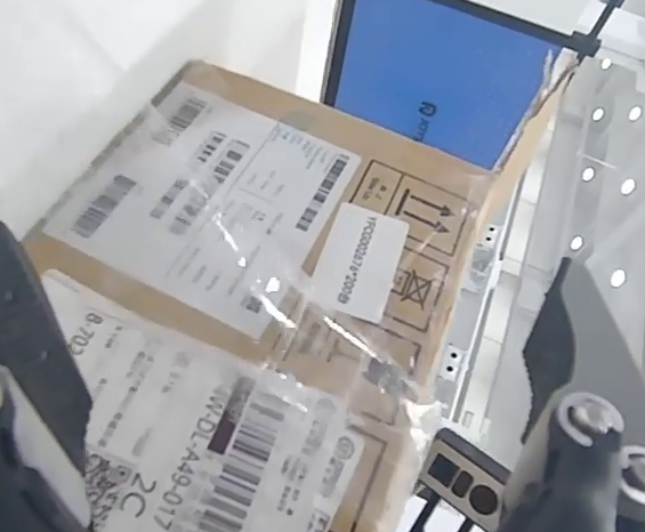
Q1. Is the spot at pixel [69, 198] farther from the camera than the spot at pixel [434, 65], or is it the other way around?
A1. the spot at pixel [434, 65]

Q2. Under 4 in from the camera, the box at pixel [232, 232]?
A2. no

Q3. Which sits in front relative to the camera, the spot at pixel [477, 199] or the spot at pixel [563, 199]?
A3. the spot at pixel [477, 199]

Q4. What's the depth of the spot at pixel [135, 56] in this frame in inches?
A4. approx. 8.7 in

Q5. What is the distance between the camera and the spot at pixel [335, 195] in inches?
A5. approx. 9.1 in

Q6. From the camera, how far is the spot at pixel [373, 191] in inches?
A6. approx. 9.2 in

